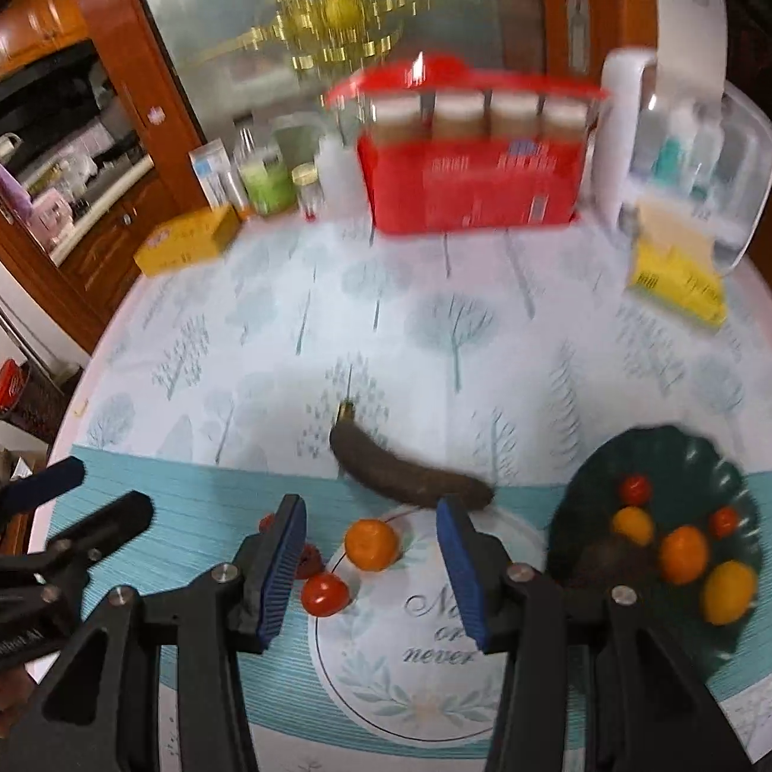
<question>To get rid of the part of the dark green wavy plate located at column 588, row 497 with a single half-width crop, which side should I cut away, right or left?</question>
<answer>Right.</answer>
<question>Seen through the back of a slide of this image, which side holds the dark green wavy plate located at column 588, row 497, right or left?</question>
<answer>Left.</answer>
